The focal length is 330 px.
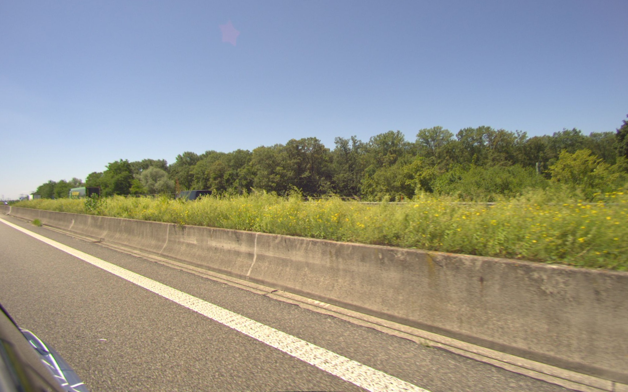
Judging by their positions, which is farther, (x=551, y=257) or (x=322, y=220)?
(x=322, y=220)

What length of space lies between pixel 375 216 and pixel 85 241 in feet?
37.6

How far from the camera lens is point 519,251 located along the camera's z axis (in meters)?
3.45

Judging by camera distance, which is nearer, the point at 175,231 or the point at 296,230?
the point at 296,230

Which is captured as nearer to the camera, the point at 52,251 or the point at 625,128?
the point at 52,251

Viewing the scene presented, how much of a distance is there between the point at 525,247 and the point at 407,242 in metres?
1.33

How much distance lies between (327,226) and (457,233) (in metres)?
2.06

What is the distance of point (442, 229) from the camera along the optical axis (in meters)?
4.00

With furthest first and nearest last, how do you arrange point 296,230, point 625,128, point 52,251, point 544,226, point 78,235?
point 625,128 → point 78,235 → point 52,251 → point 296,230 → point 544,226

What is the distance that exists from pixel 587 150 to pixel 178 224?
29829mm

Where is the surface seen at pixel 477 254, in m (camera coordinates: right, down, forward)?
(1.87, 0.65, 3.62)

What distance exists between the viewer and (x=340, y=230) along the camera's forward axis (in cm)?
495

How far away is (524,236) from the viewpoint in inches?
137

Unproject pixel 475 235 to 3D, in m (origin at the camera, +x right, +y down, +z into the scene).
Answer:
(1.90, 0.45, 3.71)

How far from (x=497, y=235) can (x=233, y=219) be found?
4947mm

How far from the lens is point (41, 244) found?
11.0 meters

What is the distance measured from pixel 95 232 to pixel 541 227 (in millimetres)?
14172

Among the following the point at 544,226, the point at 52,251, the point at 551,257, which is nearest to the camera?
the point at 551,257

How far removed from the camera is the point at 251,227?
6514mm

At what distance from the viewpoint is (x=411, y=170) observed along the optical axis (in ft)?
110

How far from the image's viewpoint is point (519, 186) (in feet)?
74.4

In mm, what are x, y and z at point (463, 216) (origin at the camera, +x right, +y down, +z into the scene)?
(2058, 280, 4339)

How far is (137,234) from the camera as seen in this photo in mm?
9731
